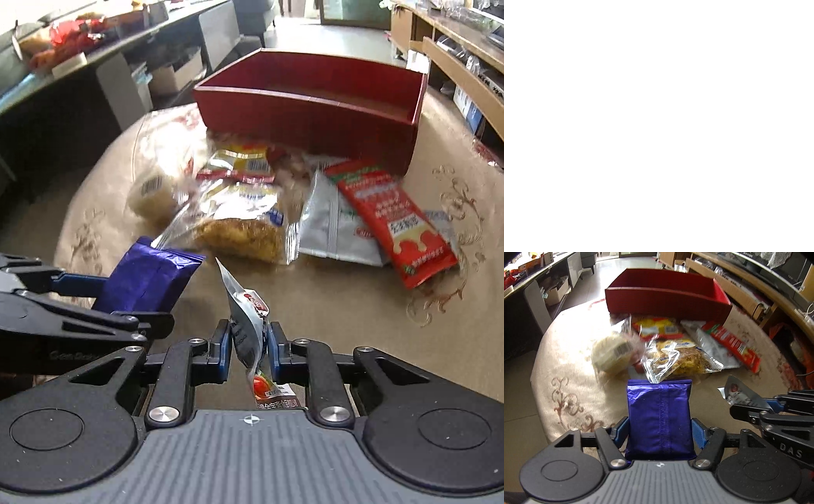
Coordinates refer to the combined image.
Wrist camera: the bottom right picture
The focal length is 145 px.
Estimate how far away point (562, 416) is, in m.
0.18
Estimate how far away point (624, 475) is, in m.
0.05
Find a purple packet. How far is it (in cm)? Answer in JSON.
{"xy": [660, 418], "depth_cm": 13.9}
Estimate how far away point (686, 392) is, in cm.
15.2
